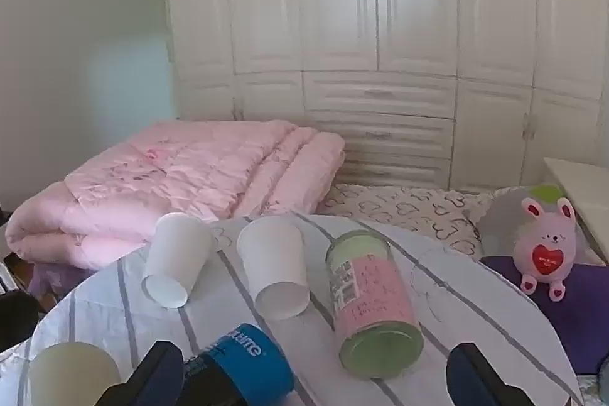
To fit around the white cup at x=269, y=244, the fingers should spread 2.2 in.
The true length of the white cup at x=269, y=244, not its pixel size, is 4.1 in.
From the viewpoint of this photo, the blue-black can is 9.6 in away.
